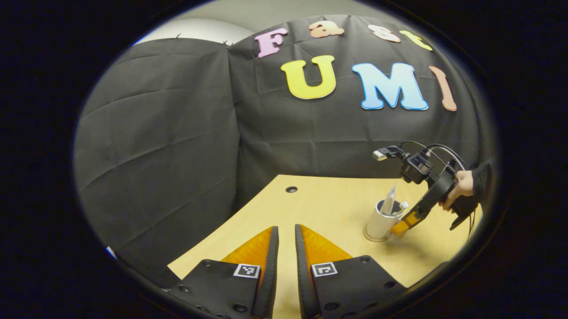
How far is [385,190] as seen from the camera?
57.0cm

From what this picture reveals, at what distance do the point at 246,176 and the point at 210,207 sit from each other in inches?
16.03

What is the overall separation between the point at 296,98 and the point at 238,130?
53.5 centimetres

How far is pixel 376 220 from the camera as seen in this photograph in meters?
0.307

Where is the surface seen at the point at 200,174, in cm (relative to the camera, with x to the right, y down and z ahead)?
(-53.2, 7.3, 79.0)

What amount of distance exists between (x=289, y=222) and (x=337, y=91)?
0.777m

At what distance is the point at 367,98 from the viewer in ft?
1.919

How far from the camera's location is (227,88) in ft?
2.873

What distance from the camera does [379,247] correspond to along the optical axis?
287 millimetres

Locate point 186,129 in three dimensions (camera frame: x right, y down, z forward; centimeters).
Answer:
(-57.4, -23.5, 67.1)

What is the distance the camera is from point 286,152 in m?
0.902

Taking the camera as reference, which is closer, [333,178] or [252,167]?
[333,178]

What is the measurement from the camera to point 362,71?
0.529m

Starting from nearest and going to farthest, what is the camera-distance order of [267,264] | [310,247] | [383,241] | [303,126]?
[267,264] < [310,247] < [383,241] < [303,126]

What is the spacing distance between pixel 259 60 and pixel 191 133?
0.759m

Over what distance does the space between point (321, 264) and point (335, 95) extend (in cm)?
82.3

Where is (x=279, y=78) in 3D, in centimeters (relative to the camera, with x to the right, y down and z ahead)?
(-3.0, -63.1, 75.9)

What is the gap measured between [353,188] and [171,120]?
1.072m

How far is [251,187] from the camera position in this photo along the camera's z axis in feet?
3.700

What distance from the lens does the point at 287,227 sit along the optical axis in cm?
46.8

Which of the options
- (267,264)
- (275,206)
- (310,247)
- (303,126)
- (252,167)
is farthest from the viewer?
(252,167)

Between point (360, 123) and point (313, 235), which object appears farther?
point (360, 123)
